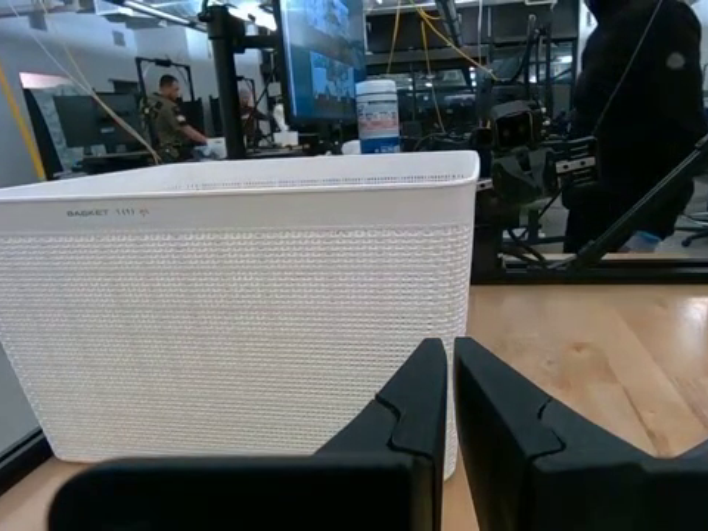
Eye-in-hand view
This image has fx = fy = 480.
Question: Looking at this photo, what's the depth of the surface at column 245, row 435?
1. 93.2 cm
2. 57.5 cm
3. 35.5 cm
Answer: 3

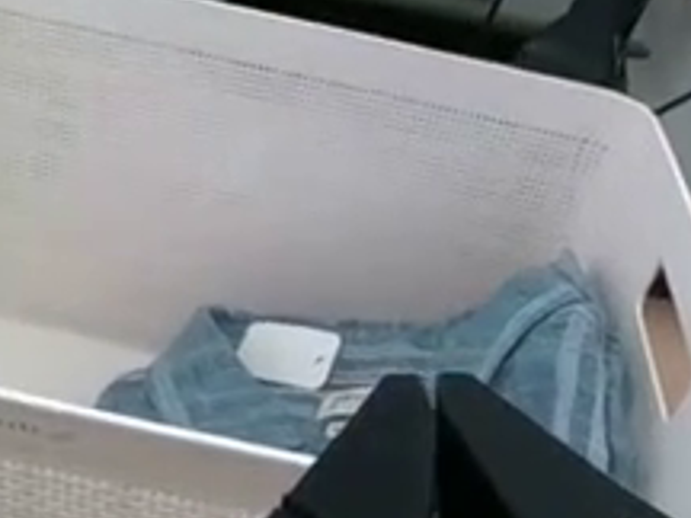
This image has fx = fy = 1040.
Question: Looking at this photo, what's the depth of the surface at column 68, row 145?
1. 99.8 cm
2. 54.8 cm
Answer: 2

